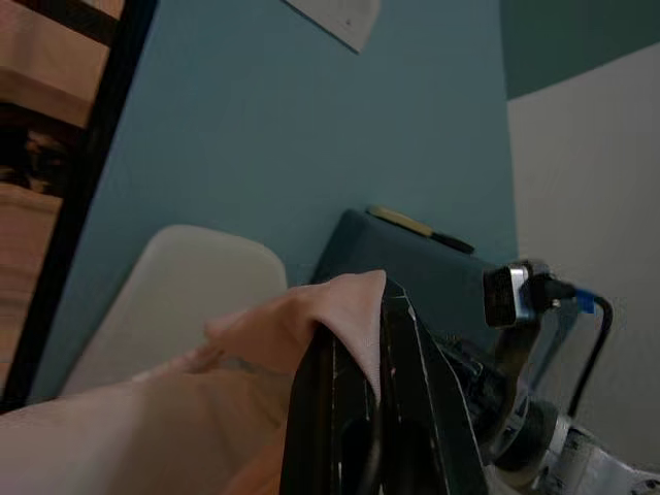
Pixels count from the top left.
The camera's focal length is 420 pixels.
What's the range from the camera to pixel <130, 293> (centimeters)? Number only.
65.0
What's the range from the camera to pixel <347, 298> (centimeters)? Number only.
8.6
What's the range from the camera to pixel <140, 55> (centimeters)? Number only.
62.6
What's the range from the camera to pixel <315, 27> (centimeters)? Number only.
69.8
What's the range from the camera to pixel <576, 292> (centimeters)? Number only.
24.6
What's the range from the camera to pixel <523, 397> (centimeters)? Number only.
23.3
